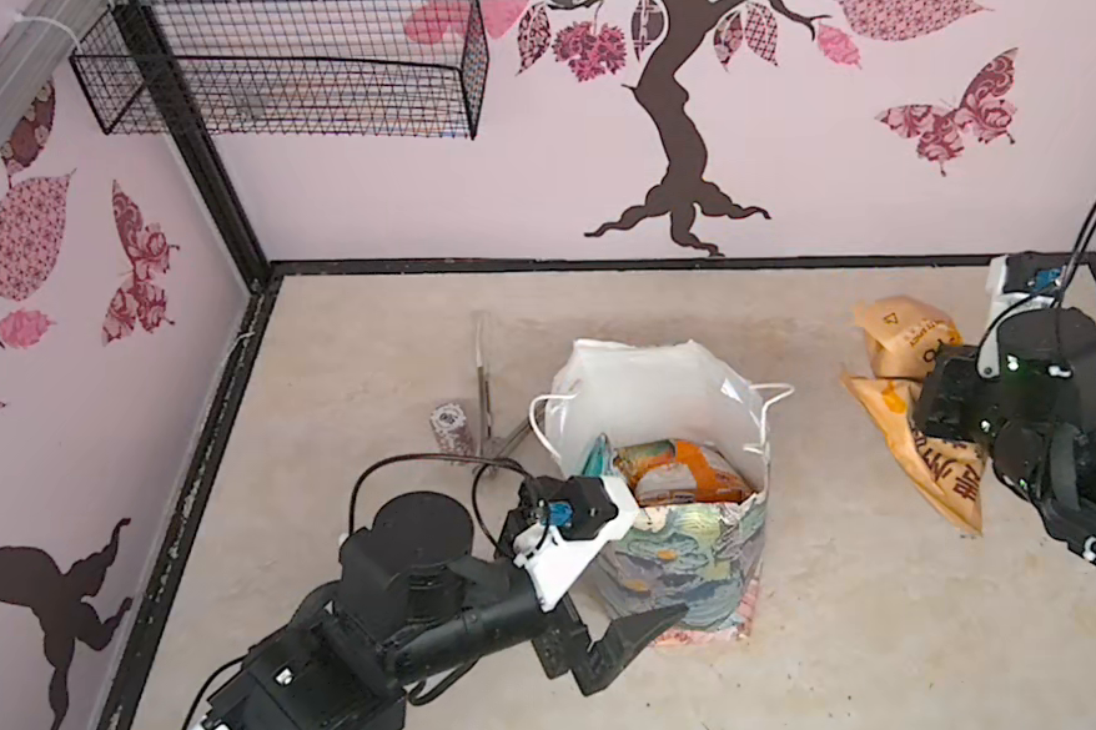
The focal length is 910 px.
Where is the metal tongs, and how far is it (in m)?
(482, 381), 1.094 m
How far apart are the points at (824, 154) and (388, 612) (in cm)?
86.3
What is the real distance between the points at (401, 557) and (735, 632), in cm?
49.6
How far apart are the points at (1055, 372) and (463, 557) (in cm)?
35.7
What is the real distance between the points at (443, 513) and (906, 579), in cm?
58.3
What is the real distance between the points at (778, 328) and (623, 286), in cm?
21.9
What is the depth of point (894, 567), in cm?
95.5
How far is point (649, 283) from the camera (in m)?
1.233
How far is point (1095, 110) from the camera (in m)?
1.128
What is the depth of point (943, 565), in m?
0.957
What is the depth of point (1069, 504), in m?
0.527
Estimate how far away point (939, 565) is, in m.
0.958
